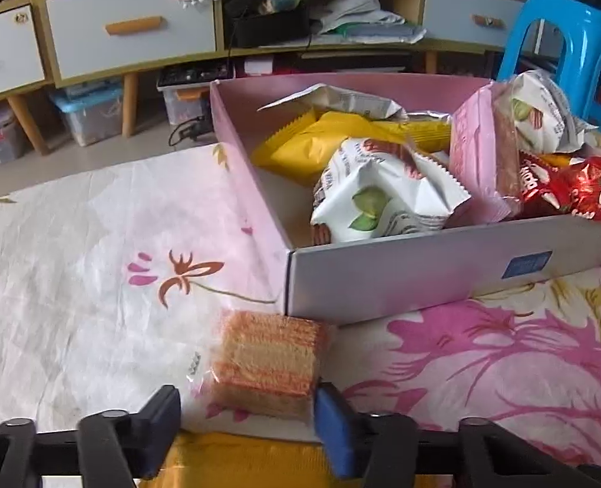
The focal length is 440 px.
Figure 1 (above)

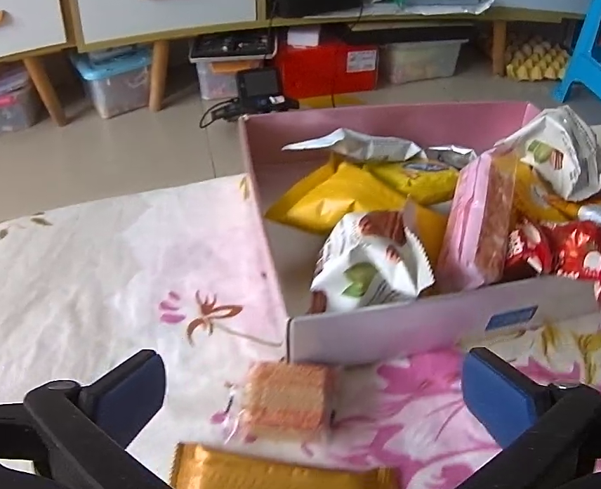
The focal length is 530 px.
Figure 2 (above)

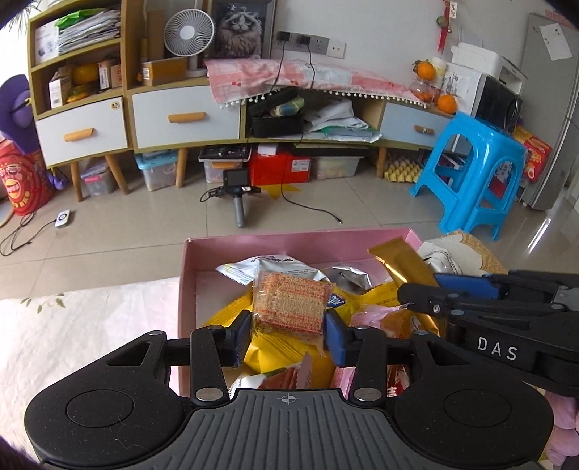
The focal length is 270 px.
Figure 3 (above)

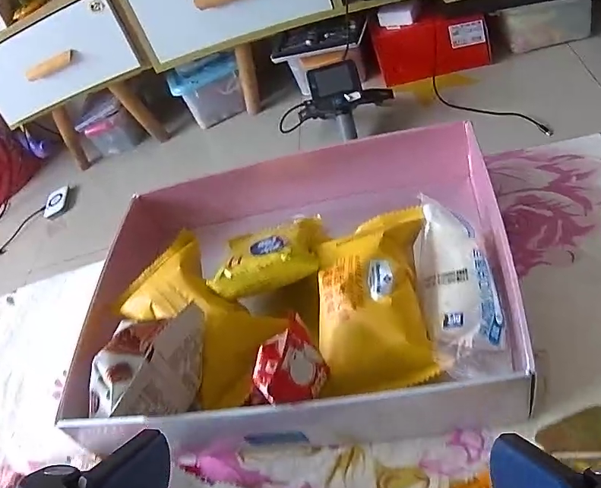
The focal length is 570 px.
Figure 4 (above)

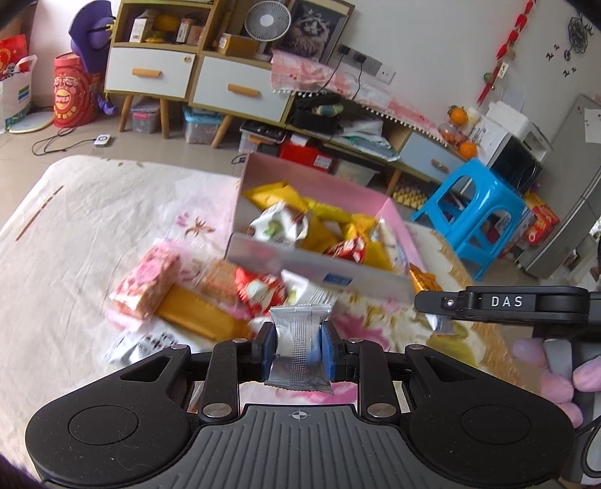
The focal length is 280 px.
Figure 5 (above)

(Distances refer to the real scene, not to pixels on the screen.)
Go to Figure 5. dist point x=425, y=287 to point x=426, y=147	118 centimetres
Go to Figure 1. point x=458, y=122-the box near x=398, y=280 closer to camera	The box near x=398, y=280
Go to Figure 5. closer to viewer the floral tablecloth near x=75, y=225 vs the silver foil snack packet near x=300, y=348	The silver foil snack packet
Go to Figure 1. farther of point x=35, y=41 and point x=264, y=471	Point x=35, y=41
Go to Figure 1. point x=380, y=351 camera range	19 centimetres
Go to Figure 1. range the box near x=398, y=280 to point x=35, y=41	95 centimetres
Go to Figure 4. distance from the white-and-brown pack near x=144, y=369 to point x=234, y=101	102 centimetres
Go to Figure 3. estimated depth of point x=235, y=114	80 centimetres
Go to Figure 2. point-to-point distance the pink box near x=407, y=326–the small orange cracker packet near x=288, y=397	7 centimetres
